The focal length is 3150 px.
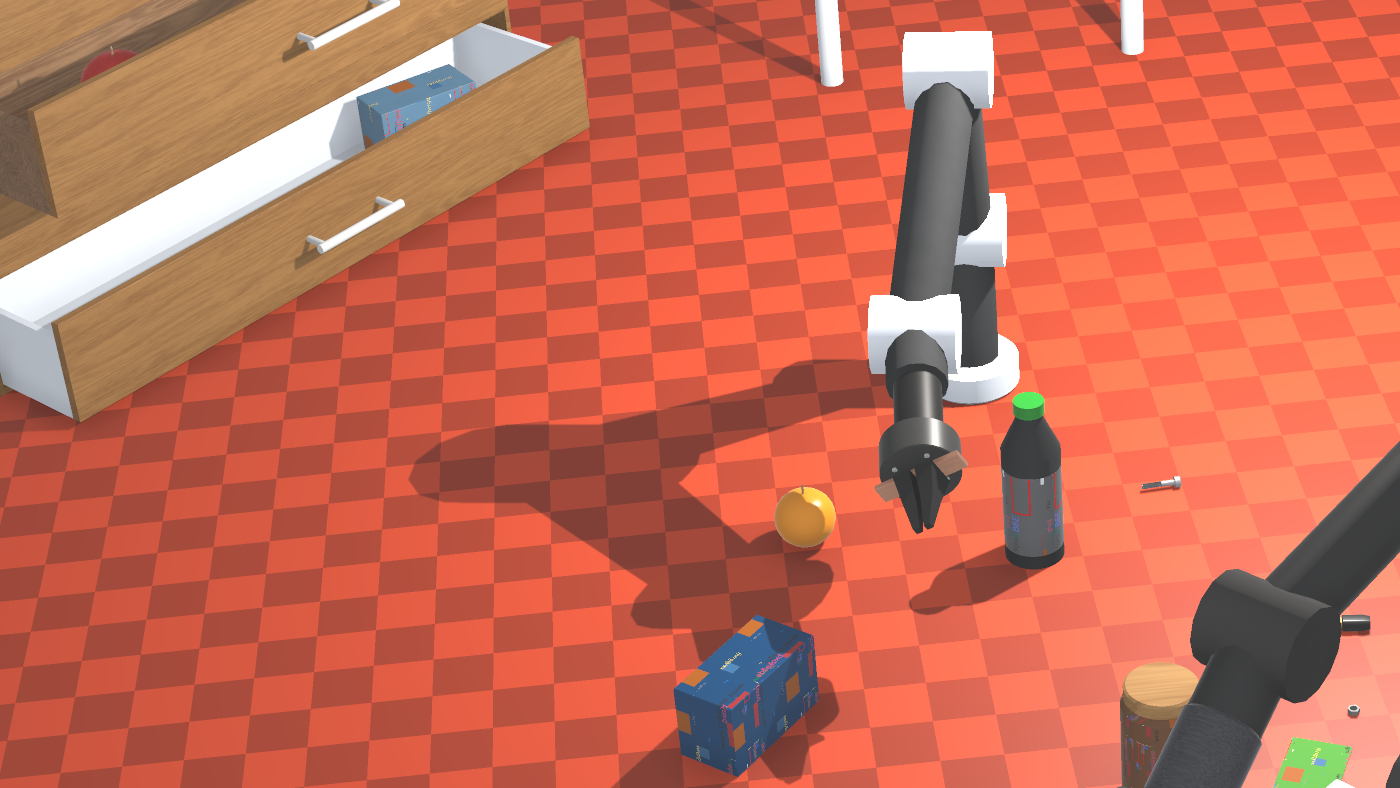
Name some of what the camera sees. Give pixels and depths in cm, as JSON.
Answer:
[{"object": "plug", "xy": [1355, 622], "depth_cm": 291.6}, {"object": "bottle", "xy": [1032, 487], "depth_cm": 299.9}]

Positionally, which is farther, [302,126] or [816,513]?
[302,126]

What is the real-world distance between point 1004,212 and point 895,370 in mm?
370

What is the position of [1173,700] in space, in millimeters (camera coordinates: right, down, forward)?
(400, 259, 2660)

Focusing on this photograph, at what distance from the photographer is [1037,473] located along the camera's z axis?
299.1cm

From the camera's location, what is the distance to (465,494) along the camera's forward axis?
325.2cm

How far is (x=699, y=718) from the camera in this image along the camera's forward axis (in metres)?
2.82

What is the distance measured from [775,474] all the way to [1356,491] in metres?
1.04

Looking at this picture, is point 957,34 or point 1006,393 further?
point 1006,393

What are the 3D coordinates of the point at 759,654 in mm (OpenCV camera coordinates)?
(54, 236, 2850)

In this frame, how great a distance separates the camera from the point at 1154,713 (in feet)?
8.72

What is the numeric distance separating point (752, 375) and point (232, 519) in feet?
1.90

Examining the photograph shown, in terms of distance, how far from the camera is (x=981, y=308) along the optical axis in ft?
10.72

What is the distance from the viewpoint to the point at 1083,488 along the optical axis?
124.38 inches

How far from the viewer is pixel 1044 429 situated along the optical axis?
298.6 centimetres

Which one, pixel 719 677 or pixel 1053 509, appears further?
pixel 1053 509

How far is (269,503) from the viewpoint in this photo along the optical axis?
128.80 inches

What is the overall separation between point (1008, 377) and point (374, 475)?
0.67 m
